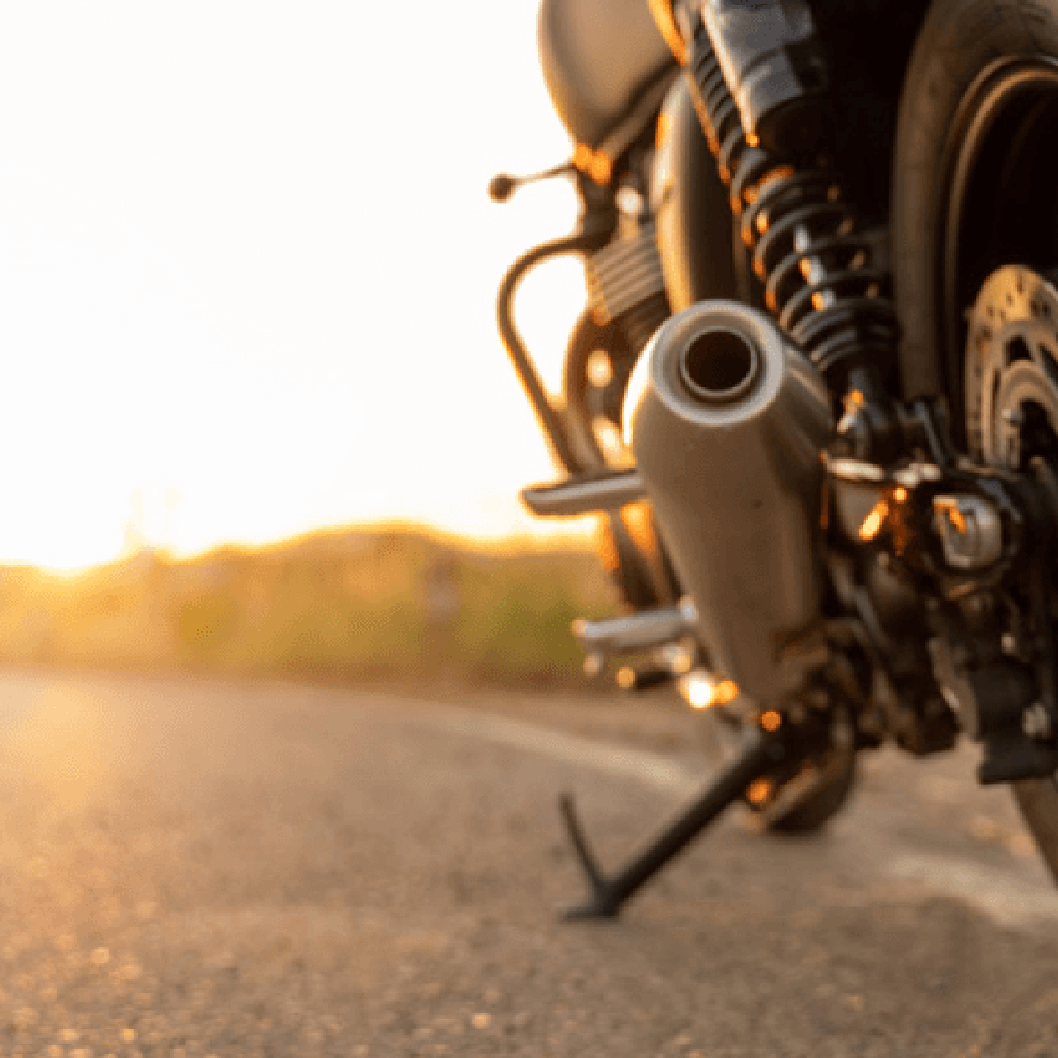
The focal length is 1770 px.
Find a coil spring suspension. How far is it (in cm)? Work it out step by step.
Pixel: (800, 244)
Edge pixels: (693, 51), (875, 384)
Apparent size = √((875 − 693)² + (384 − 51)²) = 379 px
Actual size ≈ 21.2 cm
Distance from the camera = focal length × actual size / apparent size = 1770 × 21.2 / 379 = 99.0 cm
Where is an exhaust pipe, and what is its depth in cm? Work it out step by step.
Pixel: (736, 485)
Edge pixels: (707, 302), (771, 707)
Apparent size = √((771 − 707)² + (707 − 302)²) = 410 px
Actual size ≈ 21.4 cm
Distance from the camera = focal length × actual size / apparent size = 1770 × 21.4 / 410 = 92.4 cm
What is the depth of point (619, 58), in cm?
121.1
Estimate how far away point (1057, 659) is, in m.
0.947
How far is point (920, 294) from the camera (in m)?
0.982
